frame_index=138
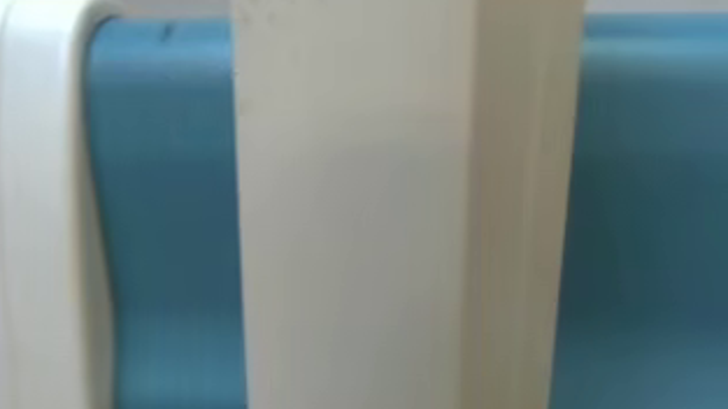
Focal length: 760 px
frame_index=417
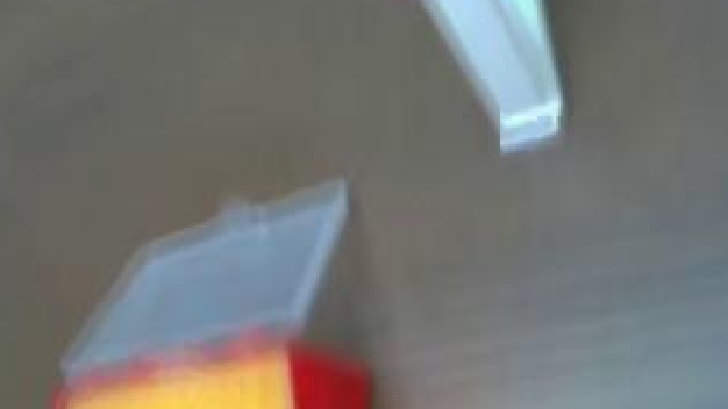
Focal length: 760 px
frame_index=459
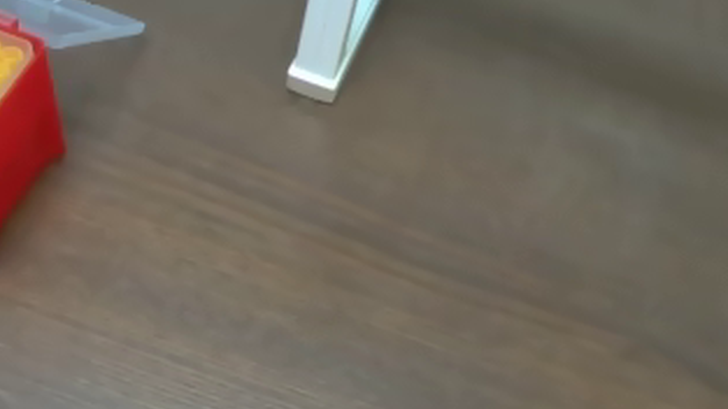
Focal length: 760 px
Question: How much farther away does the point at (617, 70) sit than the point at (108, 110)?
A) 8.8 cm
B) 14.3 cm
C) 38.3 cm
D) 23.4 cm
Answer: A

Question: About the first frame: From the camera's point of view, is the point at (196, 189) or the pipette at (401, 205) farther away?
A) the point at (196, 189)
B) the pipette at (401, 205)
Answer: A

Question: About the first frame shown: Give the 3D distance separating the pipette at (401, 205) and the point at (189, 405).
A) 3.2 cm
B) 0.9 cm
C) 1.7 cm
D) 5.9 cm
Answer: D

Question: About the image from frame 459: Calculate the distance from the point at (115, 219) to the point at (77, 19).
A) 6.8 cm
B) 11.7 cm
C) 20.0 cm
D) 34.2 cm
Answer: B

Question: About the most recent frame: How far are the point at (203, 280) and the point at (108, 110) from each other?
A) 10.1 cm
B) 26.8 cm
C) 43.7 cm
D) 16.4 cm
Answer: A

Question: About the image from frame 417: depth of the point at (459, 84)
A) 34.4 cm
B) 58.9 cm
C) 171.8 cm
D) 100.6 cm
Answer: A

